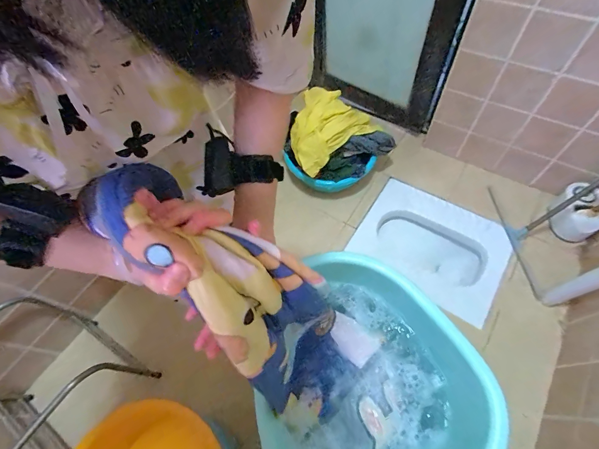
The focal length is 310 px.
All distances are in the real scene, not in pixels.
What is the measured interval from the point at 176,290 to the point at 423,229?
1182mm

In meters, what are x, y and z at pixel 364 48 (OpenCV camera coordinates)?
(0.256, -0.691, 1.222)

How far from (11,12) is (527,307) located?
1.354 meters

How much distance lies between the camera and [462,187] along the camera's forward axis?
135.0 cm

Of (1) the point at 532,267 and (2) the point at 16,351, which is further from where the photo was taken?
(1) the point at 532,267

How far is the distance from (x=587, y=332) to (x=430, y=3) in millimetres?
1107

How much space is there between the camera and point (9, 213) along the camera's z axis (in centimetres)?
27.8

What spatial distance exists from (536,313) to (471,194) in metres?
0.516

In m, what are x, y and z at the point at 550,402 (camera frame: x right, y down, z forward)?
(0.714, 0.508, 0.887)

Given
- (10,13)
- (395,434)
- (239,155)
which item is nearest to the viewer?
(10,13)

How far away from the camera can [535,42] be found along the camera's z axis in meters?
0.911

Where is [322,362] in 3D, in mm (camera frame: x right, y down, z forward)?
(55, 339, 764)

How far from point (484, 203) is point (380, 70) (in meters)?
0.697

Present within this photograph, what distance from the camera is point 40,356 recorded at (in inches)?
39.24

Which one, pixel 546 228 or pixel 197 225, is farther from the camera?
pixel 546 228

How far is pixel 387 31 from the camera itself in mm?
1142

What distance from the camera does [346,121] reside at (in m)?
1.175

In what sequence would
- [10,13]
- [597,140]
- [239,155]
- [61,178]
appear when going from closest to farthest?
[10,13] → [61,178] → [239,155] → [597,140]

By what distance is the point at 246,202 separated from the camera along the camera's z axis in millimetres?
417

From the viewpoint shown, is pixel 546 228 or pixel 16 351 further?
pixel 546 228

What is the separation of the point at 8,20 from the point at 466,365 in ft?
2.593

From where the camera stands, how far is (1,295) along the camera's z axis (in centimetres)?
83.4

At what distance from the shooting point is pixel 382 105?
4.772ft
